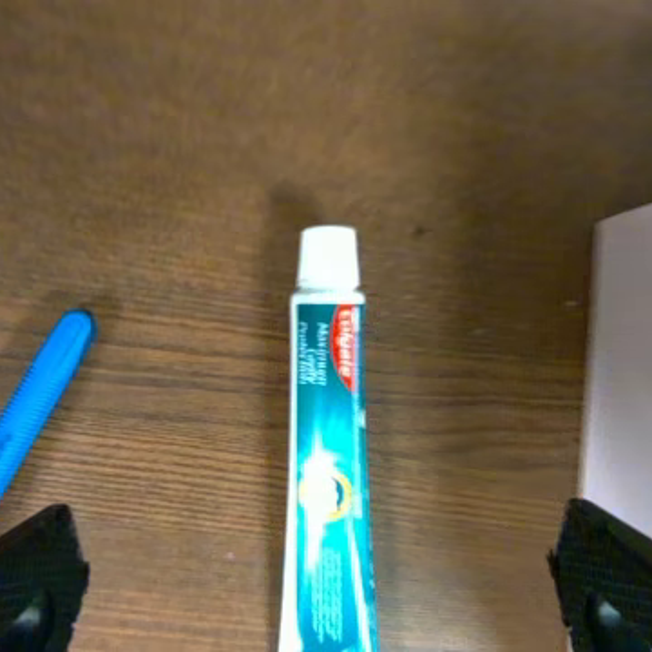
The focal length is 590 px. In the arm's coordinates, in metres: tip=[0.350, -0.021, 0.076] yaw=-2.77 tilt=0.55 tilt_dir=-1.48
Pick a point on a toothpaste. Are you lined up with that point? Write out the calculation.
Toothpaste: at (328, 571)
Where the gripper would land: (272, 454)
Error right in the picture ≈ 0.015 m
Error up in the picture ≈ -0.031 m
Picture right, in the arm's axes = (cos(yaw), sin(yaw)) = (cos(-2.77), sin(-2.77)) = (-0.932, -0.363)
Picture up, in the arm's axes = (-sin(yaw), cos(yaw)) = (0.363, -0.932)
Move = error right × picture right + error up × picture up = 0.015 × (-0.932, -0.363) + (-0.031) × (0.363, -0.932) = (-0.025, 0.023) m
Goal = tip + move = (0.350, -0.021) + (-0.025, 0.023) = (0.325, 0.002) m
Length of the move = √((-0.025)² + 0.023²) = 0.034 m
Lined up (within 0.02 m)? 0.034 ≥ 0.02, so no
